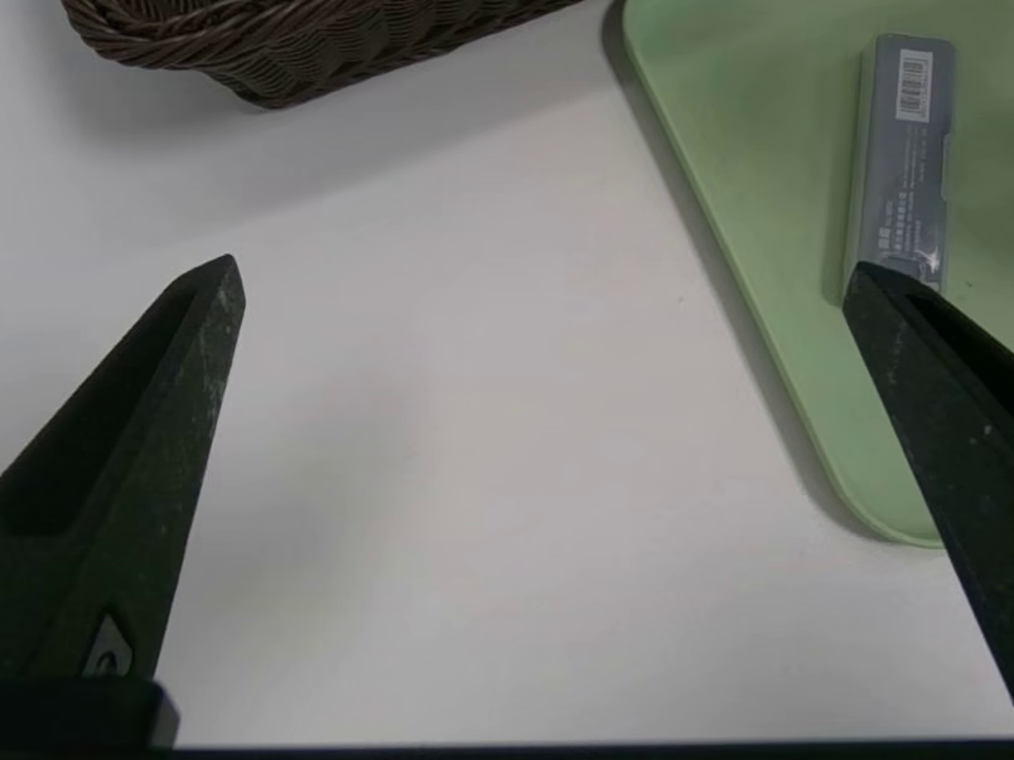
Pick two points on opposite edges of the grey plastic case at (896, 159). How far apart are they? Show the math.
True span ~ 3.5 cm
Endpoints: (855, 158), (946, 162)
Span in pixels = sqrt((946 - 855)**2 + (162 - 158)**2) = 91 px
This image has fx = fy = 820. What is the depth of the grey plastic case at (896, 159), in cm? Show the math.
Distance from the camera = focal length * true span / span in pixels = 820 * 3.5 / 91 = 31.5 cm
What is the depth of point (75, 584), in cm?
6.8
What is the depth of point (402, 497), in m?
0.314
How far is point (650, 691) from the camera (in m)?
0.286
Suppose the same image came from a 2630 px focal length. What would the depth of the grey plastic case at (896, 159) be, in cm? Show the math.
Distance from the camera = focal length * true span / span in pixels = 2630 * 3.5 / 91 = 101.2 cm
